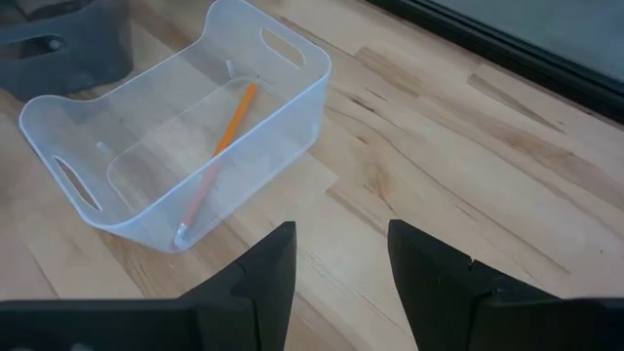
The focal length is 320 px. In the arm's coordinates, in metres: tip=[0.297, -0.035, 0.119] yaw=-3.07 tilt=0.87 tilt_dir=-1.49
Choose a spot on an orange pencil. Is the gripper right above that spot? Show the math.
Orange pencil: pixel (241, 111)
Spot straight below the gripper: (329, 296)
Gap right in the image ≈ -0.084 m
Gap up in the image ≈ 0.171 m
Image right, in the arm's axes = (cos(yaw), sin(yaw)) = (cos(-3.07), sin(-3.07)) = (-0.997, -0.072)
Image up, in the arm's axes = (-sin(yaw), cos(yaw)) = (0.072, -0.997)
Move = gap right × image right + gap up × image up = -0.084 × (-0.997, -0.072) + 0.171 × (0.072, -0.997) = (0.096, -0.164) m
Goal = tip + move = (0.297, -0.035) + (0.096, -0.164) = (0.393, -0.199) m
Distance to move = √(0.096² + (-0.164)²) = 0.190 m
Lined up (within 0.02 m)? 0.190 ≥ 0.02, so no
